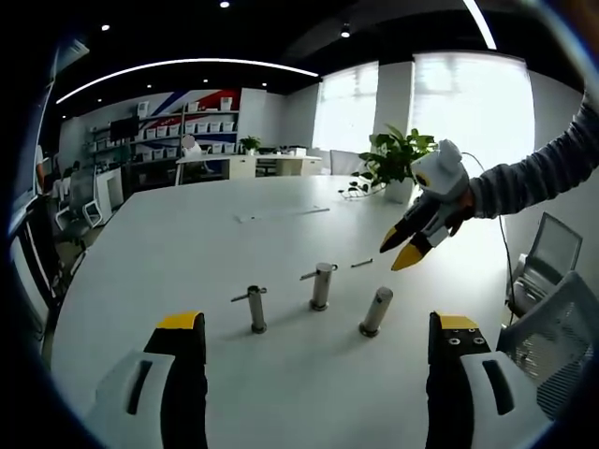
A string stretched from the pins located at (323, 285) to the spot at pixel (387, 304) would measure 80 mm.
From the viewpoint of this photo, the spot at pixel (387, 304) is 193 mm away.
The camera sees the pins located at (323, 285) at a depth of 233 mm.
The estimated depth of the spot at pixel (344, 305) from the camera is 259 mm.
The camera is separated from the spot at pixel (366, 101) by 2915 mm.
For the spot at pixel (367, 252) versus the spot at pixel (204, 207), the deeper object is the spot at pixel (204, 207).
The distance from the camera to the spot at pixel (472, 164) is 1686 mm.
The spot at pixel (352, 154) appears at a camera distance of 1866 mm.
